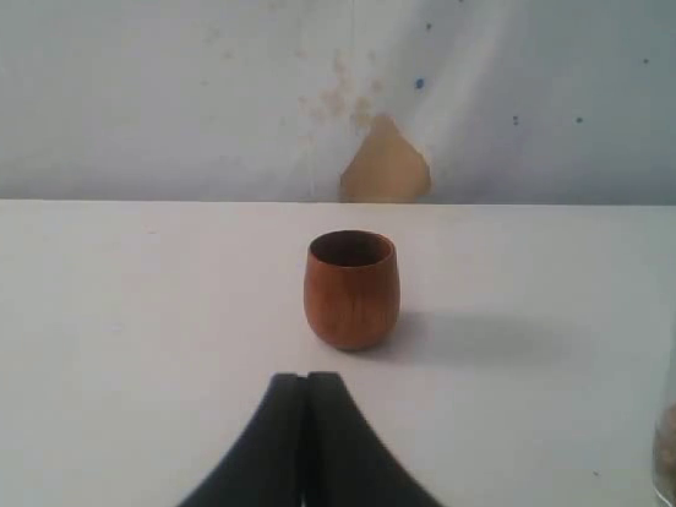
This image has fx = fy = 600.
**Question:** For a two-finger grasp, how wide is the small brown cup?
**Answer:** 7.1 cm.

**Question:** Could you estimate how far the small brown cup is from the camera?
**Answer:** 42.6 cm.

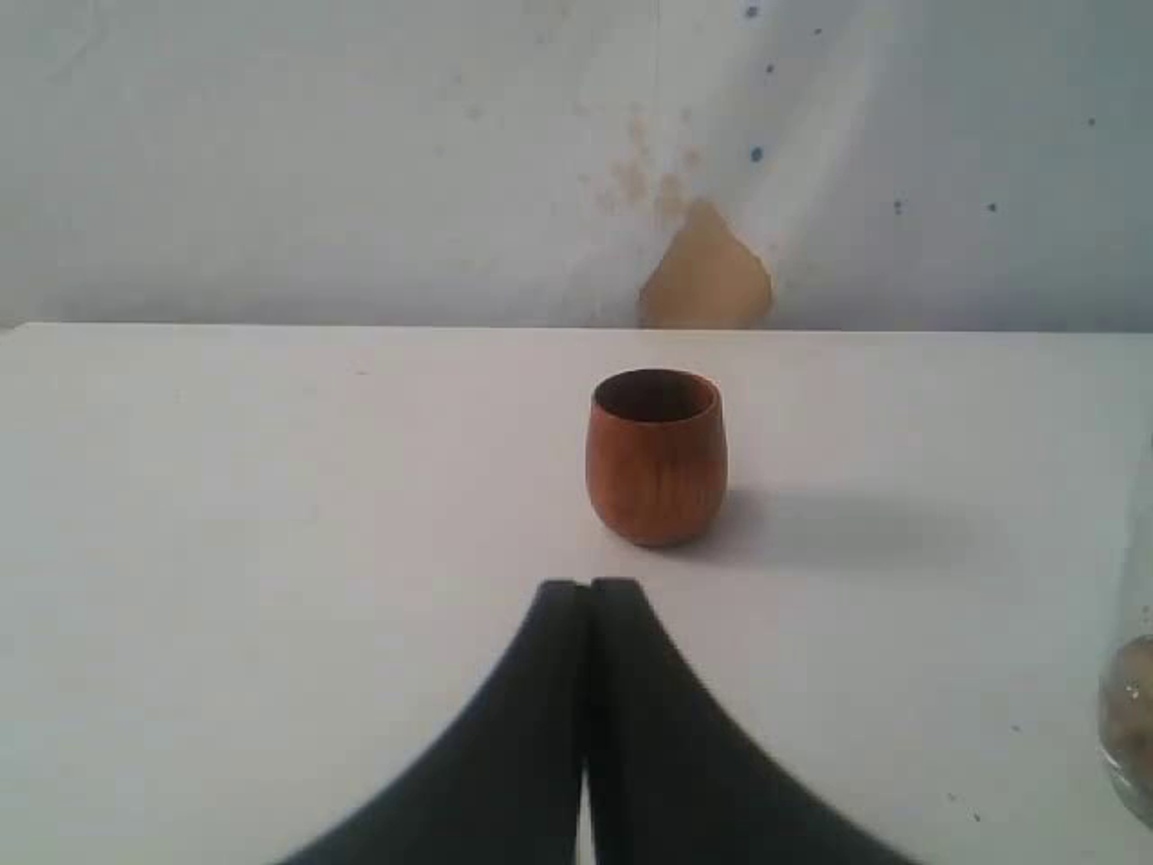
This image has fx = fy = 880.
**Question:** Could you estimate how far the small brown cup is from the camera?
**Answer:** 42.5 cm.

